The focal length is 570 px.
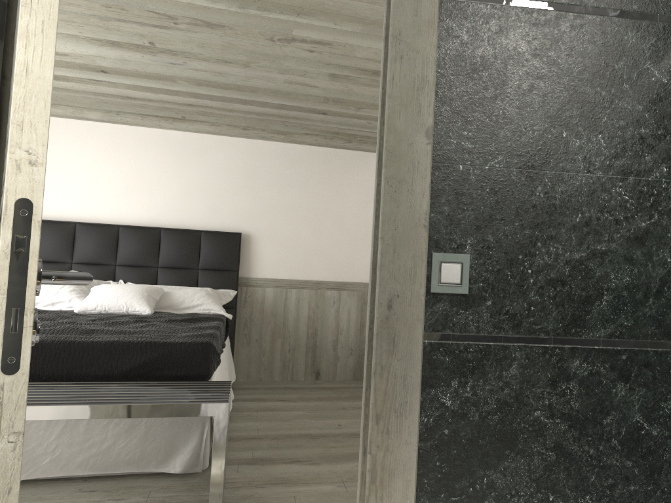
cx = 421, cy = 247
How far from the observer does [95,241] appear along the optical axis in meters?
5.81

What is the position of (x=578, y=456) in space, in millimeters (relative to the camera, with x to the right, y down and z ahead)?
(517, 689, 1880)

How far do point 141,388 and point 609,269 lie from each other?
263cm

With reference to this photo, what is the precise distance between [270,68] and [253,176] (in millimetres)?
2220

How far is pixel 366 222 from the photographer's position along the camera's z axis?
22.2 ft

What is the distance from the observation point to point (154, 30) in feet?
12.4

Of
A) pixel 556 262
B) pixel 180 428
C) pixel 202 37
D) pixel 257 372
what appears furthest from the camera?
pixel 257 372

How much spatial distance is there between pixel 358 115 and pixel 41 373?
11.3 ft

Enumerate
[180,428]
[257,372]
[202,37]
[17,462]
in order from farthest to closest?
[257,372] → [202,37] → [180,428] → [17,462]

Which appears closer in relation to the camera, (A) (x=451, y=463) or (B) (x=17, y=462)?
(B) (x=17, y=462)

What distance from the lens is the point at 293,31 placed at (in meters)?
3.69

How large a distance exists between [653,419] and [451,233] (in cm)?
92

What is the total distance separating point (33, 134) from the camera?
889mm

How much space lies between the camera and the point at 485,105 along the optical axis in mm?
1894

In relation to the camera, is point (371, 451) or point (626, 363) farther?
point (626, 363)

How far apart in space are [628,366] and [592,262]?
367 mm

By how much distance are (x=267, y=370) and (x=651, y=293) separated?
525cm

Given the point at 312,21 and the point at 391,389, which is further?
the point at 312,21

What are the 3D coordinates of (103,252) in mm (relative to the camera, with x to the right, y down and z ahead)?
(-3236, 54, 5835)

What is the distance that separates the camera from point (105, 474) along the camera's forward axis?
3325 millimetres

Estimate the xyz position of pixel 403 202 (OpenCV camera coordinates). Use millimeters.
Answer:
(-58, -145, 1830)

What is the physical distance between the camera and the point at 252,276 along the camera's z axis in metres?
6.38

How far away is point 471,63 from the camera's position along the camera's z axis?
1.89m
